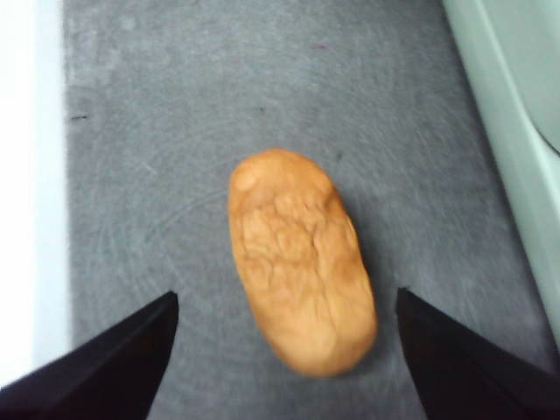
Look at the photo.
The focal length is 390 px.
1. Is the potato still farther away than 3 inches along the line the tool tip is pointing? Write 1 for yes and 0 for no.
0
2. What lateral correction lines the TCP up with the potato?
right: 0.2 inches
